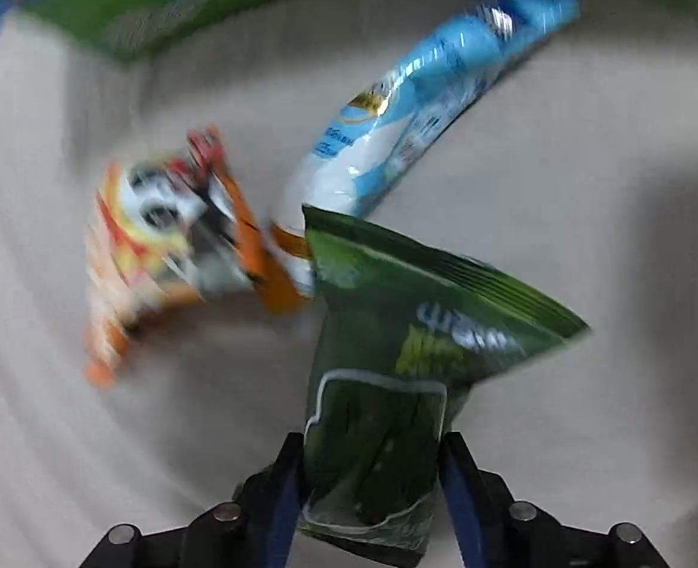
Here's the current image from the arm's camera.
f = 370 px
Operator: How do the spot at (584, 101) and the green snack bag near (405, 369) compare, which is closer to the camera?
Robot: The green snack bag near (405, 369).
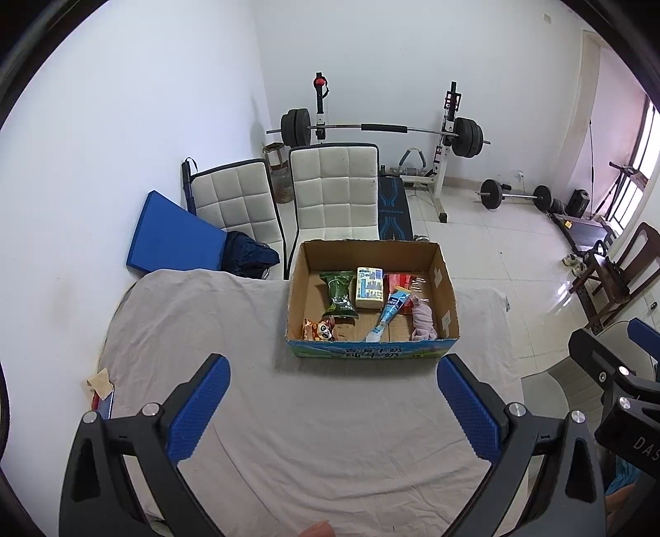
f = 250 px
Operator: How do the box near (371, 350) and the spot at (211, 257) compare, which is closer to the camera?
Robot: The box near (371, 350).
